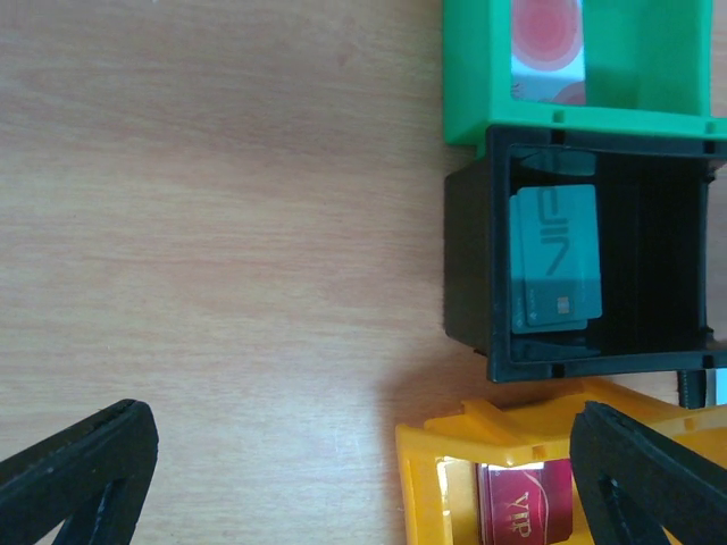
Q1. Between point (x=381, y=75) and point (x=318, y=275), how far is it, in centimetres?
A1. 12.8cm

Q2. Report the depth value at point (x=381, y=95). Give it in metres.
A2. 0.272m

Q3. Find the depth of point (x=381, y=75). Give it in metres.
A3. 0.271m

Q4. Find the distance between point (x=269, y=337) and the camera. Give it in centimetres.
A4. 26.1cm

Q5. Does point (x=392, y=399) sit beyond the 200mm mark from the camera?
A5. Yep

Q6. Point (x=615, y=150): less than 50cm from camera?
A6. Yep

